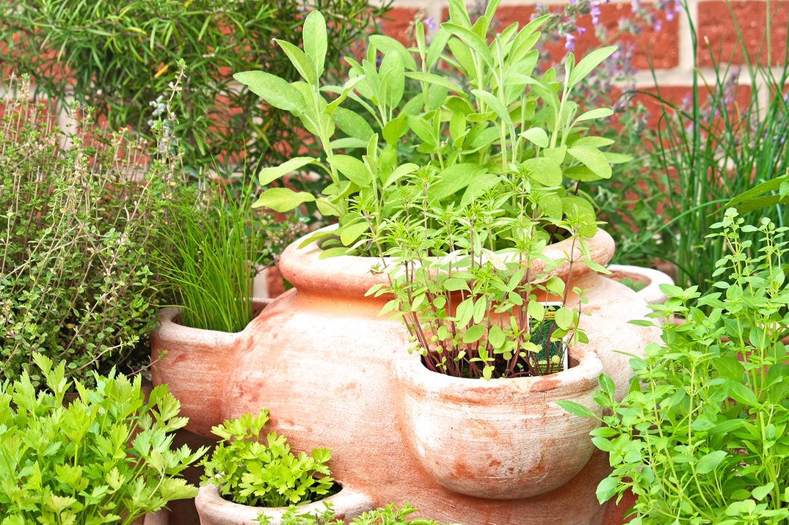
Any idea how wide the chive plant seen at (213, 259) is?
7.2 cm.
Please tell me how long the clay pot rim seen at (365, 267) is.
24.8 cm.
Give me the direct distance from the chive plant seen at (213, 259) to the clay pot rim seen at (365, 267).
14.4 cm.
